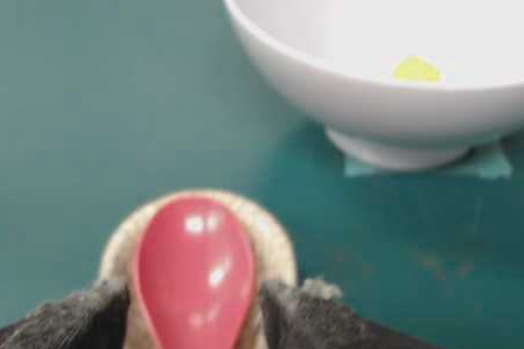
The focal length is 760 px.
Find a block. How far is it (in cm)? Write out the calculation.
Pixel: (417, 69)
Edge pixels: (395, 68), (437, 68)
Span in pixels = 437 − 395 = 42 px
True span ≈ 1.8 cm
Distance from the camera = focal length × true span ÷ span in pixels = 760 × 1.8 ÷ 42 = 32.6 cm
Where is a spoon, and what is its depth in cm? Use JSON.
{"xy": [195, 274], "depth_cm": 24.9}
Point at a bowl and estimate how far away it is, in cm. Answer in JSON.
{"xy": [399, 111], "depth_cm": 24.2}
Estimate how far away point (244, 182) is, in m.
0.312
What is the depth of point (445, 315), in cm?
25.8
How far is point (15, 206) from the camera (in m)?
0.307
